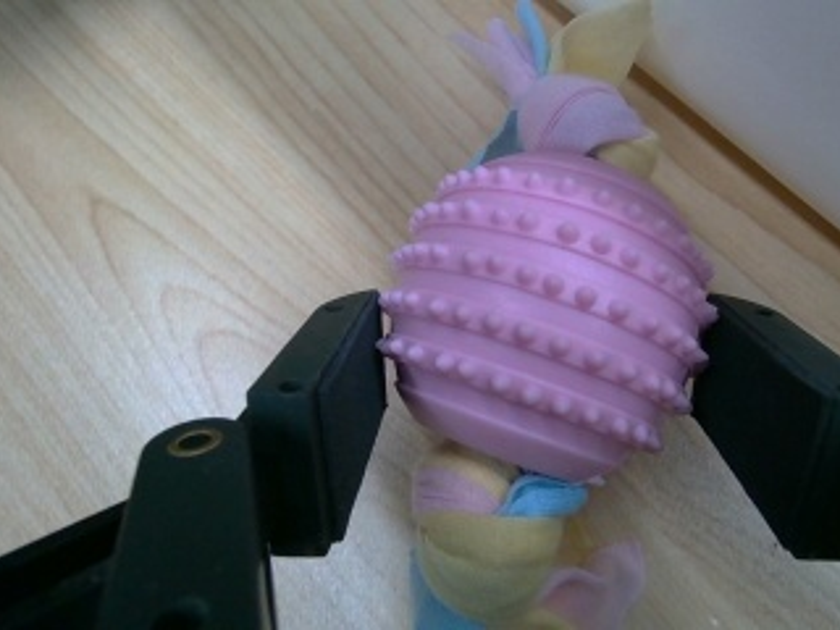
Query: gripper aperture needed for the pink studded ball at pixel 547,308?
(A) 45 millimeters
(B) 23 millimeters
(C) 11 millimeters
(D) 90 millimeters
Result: (A) 45 millimeters
